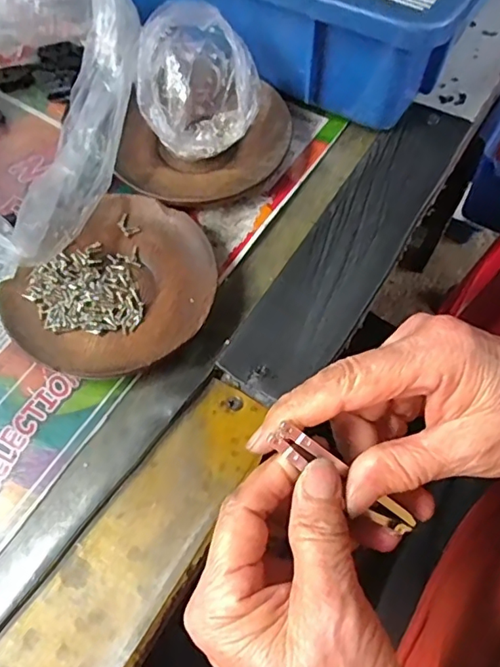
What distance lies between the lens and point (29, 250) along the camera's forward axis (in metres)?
0.269

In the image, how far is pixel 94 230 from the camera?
12.18 inches

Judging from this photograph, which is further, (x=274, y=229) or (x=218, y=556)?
(x=274, y=229)

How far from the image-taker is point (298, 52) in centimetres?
32.6

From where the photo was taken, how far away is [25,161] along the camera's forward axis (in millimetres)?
350

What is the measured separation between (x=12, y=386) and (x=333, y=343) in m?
0.172

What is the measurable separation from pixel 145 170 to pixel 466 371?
23.4 cm

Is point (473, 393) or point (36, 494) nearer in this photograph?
point (473, 393)

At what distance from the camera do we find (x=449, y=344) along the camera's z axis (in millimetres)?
192

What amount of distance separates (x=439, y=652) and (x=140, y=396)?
0.726 feet

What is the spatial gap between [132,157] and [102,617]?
26.3 cm

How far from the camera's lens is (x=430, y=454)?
7.84 inches

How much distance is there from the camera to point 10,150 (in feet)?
1.170

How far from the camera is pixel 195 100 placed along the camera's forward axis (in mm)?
345

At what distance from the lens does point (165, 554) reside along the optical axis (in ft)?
0.757

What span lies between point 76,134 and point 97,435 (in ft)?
0.632

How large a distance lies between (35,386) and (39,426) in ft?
0.076

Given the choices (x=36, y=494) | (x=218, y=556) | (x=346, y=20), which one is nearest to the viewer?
(x=218, y=556)

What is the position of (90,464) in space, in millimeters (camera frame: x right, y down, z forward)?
(-78, 65, 249)

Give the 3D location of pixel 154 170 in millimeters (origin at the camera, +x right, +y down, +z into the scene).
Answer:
(-60, -100, 335)

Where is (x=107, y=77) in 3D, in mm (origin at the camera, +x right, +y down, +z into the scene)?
(-90, -160, 344)

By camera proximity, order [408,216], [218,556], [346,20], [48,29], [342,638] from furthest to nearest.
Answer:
[48,29] > [408,216] > [346,20] > [218,556] > [342,638]

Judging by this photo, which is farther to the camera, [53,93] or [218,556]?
[53,93]
